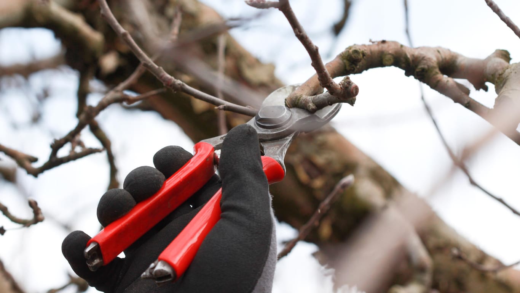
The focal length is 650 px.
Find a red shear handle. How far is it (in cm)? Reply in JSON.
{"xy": [156, 204], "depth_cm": 44.0}
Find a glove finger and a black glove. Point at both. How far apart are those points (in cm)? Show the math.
Glove finger: at (243, 170), depth ≈ 41.9 cm
Black glove: at (221, 247), depth ≈ 39.1 cm
Gap in the image plane ≈ 4.6 cm
Depth gap = 41.9 − 39.1 = 2.8 cm
Total distance = √(gap in the image plane² + depth gap²) = √(4.6² + 2.8²) = 5.4 cm
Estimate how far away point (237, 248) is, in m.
0.392
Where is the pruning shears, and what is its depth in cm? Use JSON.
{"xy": [194, 179], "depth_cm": 45.7}
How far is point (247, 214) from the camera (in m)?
0.403
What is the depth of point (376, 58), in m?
0.540
